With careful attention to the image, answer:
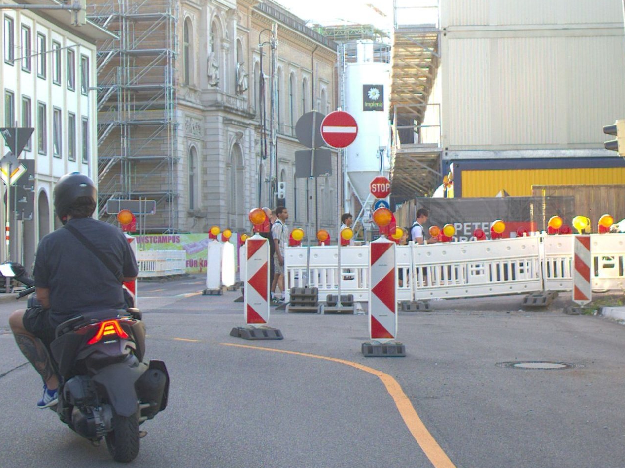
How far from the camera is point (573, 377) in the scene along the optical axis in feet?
50.0

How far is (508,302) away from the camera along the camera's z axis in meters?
27.9

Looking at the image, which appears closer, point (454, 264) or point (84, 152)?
point (454, 264)

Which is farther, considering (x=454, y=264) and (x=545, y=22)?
(x=545, y=22)

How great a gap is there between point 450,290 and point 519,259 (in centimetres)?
126

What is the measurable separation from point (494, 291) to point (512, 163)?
9298 millimetres

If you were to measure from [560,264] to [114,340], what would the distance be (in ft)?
63.3

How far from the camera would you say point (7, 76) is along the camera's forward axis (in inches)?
2515

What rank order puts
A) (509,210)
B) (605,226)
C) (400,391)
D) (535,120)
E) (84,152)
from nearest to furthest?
(400,391) < (605,226) < (509,210) < (535,120) < (84,152)

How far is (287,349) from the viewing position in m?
18.4

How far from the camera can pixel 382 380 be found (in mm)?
14839

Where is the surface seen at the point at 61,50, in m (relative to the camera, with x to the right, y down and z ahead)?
(-9.89, -7.21, 66.49)

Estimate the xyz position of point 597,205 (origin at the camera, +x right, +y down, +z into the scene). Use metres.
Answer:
(5.43, -0.54, 32.20)

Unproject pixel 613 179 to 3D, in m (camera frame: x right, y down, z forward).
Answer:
(6.55, -1.19, 36.85)

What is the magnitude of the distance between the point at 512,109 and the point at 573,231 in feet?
39.9

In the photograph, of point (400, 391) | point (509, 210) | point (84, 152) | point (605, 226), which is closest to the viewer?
point (400, 391)

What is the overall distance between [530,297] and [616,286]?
4.99 ft

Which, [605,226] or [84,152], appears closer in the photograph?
[605,226]

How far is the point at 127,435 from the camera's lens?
375 inches

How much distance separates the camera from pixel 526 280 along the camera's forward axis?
28.1 metres

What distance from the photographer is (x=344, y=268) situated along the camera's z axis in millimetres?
28093

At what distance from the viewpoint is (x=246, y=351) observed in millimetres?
18124

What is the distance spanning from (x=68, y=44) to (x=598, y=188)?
1760 inches
